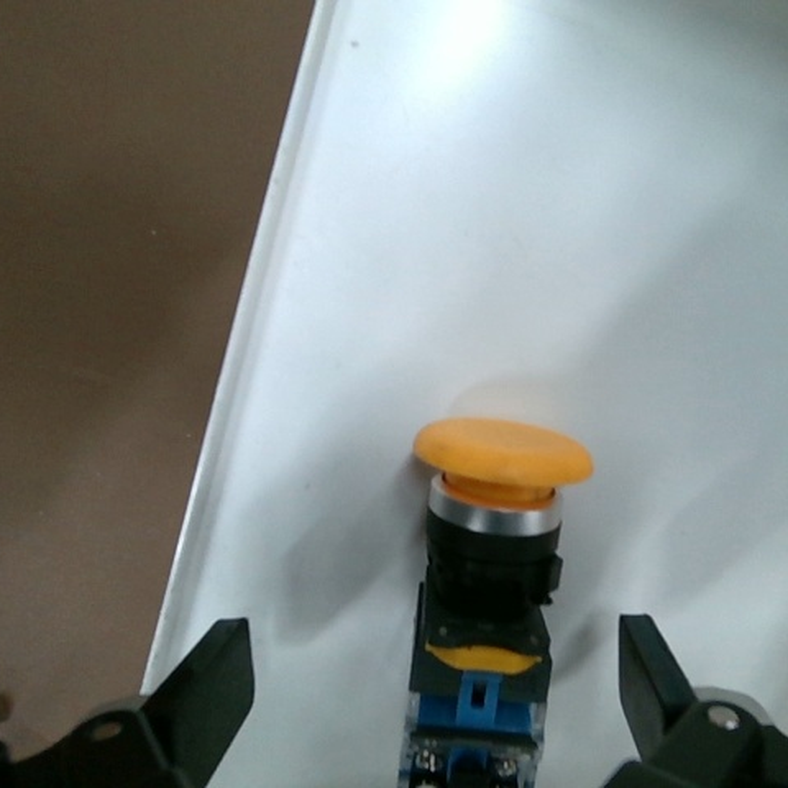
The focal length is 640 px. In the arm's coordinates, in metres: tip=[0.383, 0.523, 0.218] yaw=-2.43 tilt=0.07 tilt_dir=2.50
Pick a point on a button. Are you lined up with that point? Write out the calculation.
Button: at (496, 567)
Where the gripper would land: (434, 627)
Offset right in the picture ≈ 0.017 m
Offset up in the picture ≈ 0.016 m
Picture right, in the arm's axes = (cos(yaw), sin(yaw)) = (cos(-2.43), sin(-2.43)) = (-0.757, -0.653)
Picture up, in the arm's axes = (-sin(yaw), cos(yaw)) = (0.653, -0.757)
Move = offset right × picture right + offset up × picture up = 0.017 × (-0.757, -0.653) + 0.016 × (0.653, -0.757) = (-0.002, -0.023) m
New position = tip + move = (0.383, 0.523) + (-0.002, -0.023) = (0.381, 0.500) m
Length of the move = √((-0.002)² + (-0.023)²) = 0.023 m
Lined up (within 0.02 m)? 0.023 ≥ 0.02, so no
